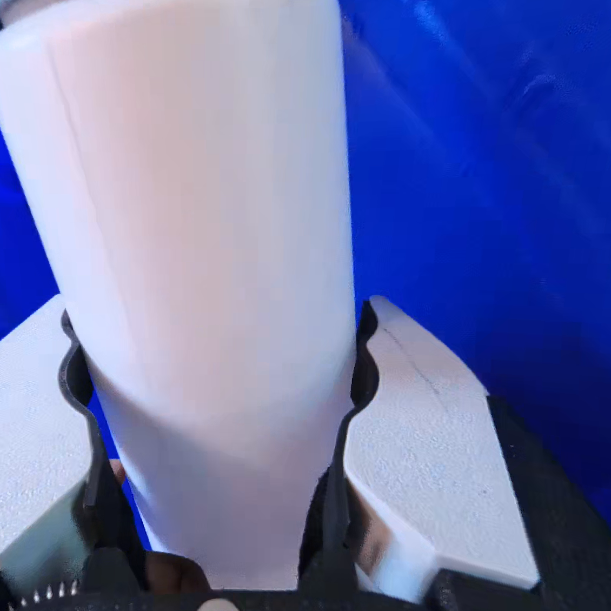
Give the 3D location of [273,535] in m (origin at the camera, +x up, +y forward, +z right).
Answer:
(-0.059, 0.109, -0.009)

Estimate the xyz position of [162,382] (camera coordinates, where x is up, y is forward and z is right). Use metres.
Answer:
(-0.016, 0.085, -0.030)

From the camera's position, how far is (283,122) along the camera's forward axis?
74 millimetres

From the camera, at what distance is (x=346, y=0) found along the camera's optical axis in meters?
0.182

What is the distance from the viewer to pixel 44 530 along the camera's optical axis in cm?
5.6

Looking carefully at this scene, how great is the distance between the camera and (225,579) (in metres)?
0.114

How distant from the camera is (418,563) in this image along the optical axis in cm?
6.4

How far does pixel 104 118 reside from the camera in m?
0.064

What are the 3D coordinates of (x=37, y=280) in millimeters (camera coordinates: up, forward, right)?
(12, 199, -137)

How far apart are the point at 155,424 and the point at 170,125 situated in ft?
0.199

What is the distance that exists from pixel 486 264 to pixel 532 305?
0.023 meters

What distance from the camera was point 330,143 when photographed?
0.278 ft

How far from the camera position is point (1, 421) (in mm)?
70

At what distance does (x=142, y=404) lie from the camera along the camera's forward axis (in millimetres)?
89
